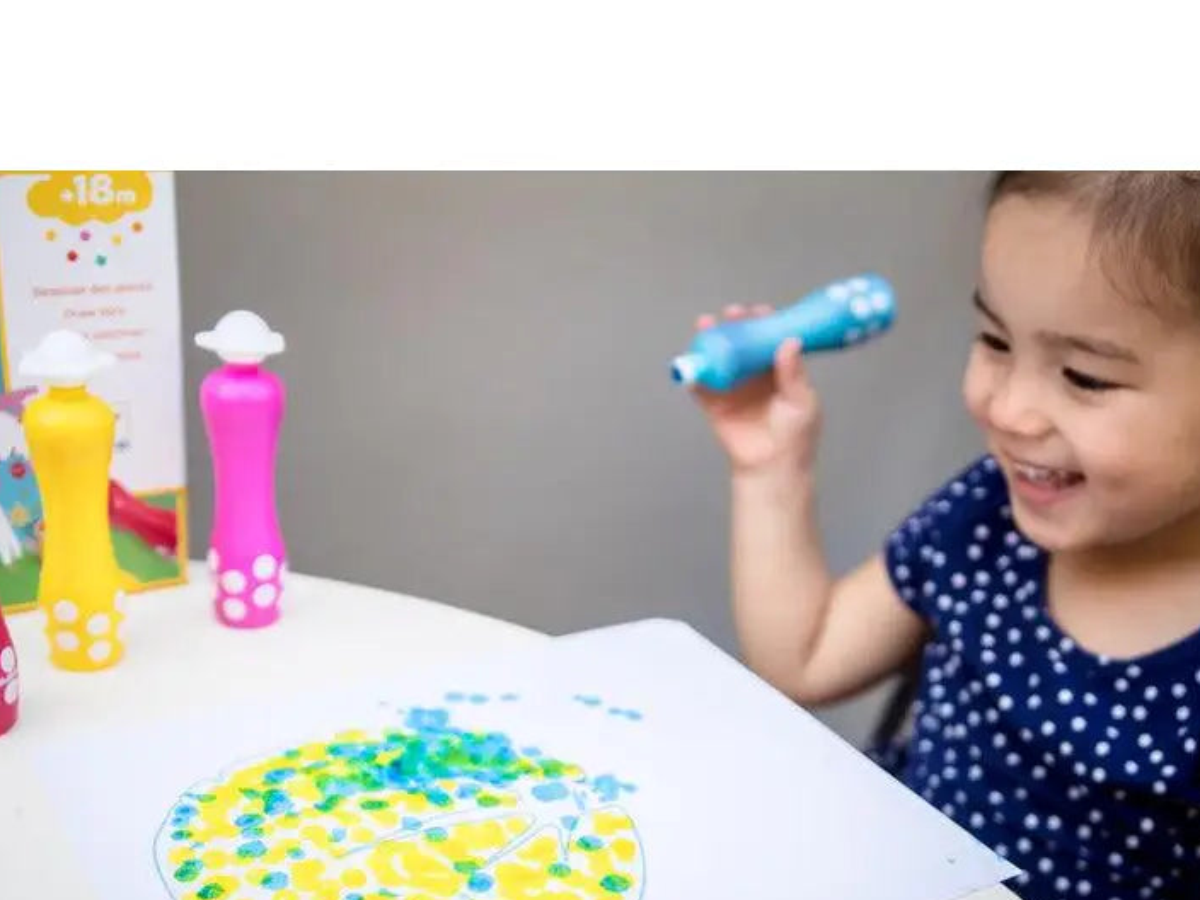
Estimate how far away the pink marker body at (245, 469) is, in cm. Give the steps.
Endpoints: (241, 309), (240, 628)
Actual size ≈ 15.2 cm
Size in pixels = √((241 − 240)² + (628 − 309)²) = 319 px
Focal length ≈ 1350 px
Depth = focal length × actual size / size in pixels = 1350 × 15.2 / 319 = 64.3 cm
